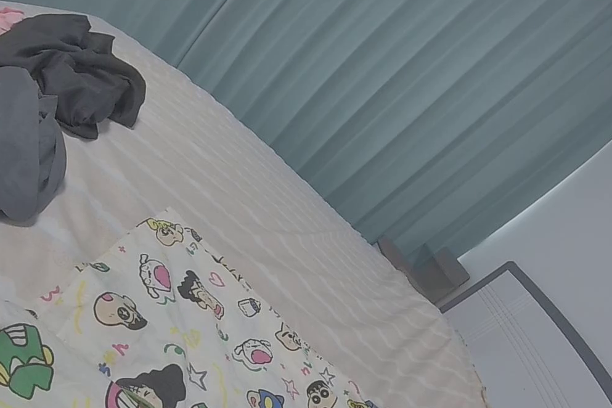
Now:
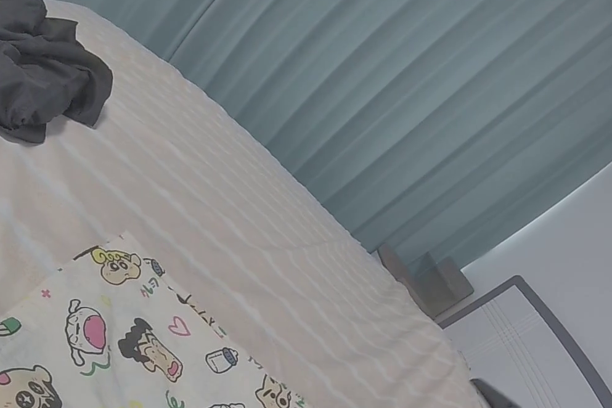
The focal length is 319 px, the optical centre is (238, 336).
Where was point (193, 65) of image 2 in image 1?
[199, 71]
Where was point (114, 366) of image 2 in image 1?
[178, 302]
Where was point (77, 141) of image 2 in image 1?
[121, 139]
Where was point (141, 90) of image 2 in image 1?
[161, 96]
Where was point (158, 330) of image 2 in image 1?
[203, 281]
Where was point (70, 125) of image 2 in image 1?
[113, 126]
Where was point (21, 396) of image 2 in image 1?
[121, 310]
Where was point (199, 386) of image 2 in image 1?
[237, 324]
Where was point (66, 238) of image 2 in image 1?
[129, 212]
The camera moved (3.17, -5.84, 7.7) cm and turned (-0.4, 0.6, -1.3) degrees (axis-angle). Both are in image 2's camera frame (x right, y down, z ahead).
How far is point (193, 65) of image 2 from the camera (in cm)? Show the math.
Match in image 1: (199, 71)
Lens distortion: too large to triangulate
Depth by eye ≈ 110.1 cm
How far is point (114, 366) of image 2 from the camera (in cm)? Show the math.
Match in image 1: (178, 302)
Lens distortion: small
Corrected for the turn = (178, 302) rotated by (0.4, -0.6, 1.3) degrees = (175, 298)
Parallax in y = 298 - 366 = -68 px
Pixels from centre = 298 - 336 = -38 px
Depth = (focal length · move down - pixels from centre · move ahead) / parallax = (319 · (-5.84) - (-38) · 7.7) / (-68) = (-1862.96 - (-292.6)) / (-68) = -1570.36 / (-68) = 23.1 cm
